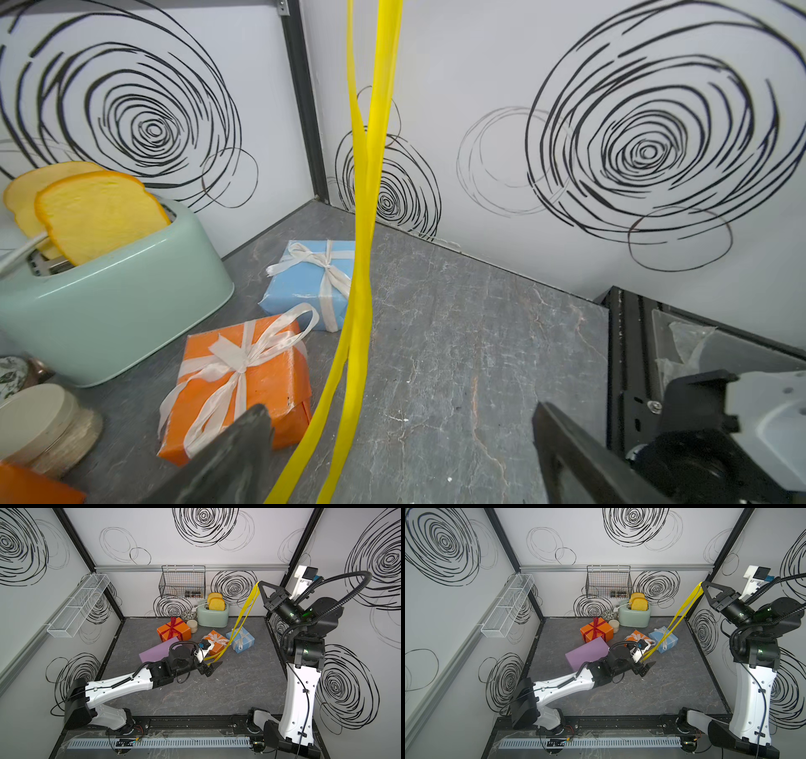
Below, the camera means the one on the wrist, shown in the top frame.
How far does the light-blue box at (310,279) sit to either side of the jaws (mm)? It comes to 139 millimetres left.
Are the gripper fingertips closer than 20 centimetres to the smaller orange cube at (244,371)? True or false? False.
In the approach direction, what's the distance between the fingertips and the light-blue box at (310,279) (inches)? About 12 inches, forward only.
